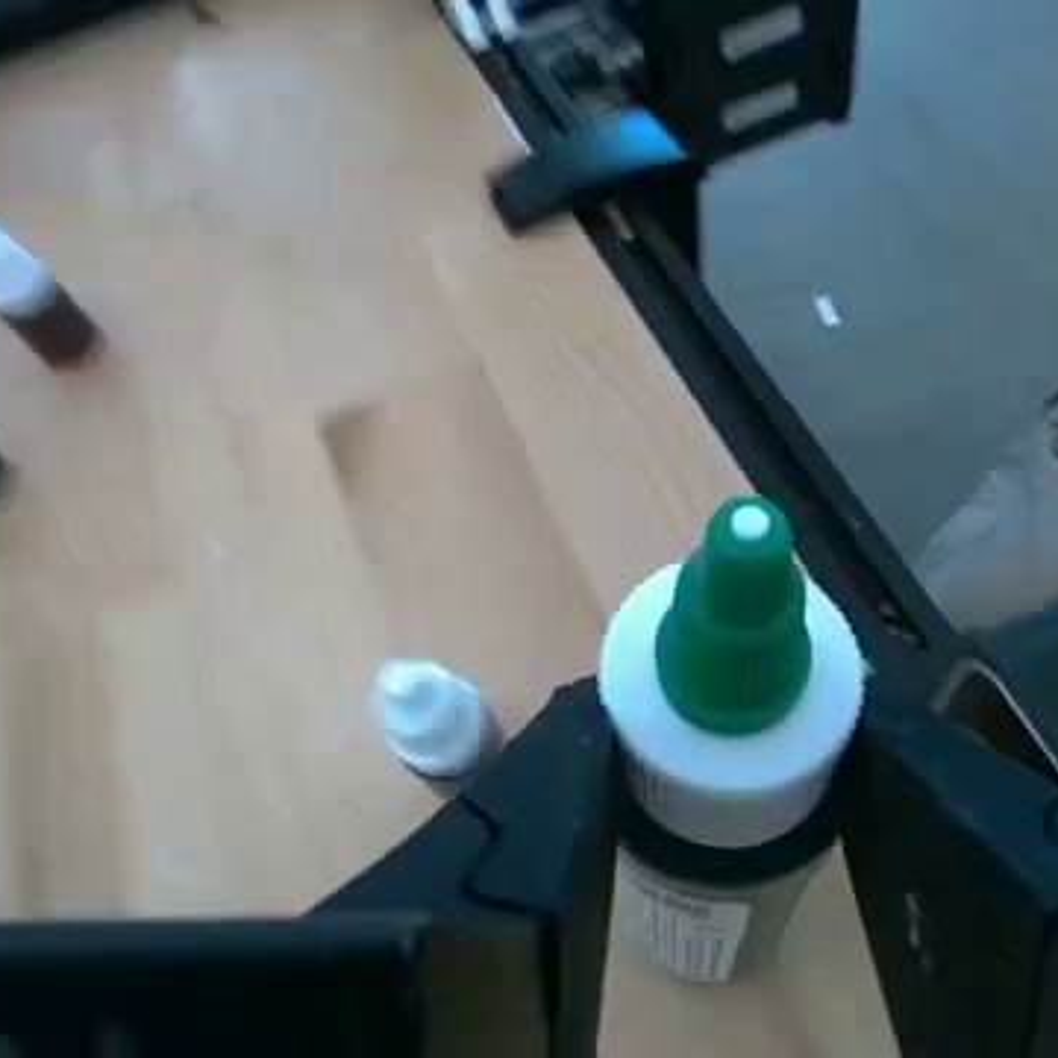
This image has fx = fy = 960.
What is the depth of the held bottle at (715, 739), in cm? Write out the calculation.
Real size ≈ 2.1 cm
Endpoints: (621, 739), (850, 739)
Apparent size = 850 - 621 = 229 px
Distance from the camera = focal length · real size / apparent size = 960 · 2.1 / 229 = 8.8 cm
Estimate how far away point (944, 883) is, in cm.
7.3
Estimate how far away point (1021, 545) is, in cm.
44.9
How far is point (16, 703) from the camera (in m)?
0.229
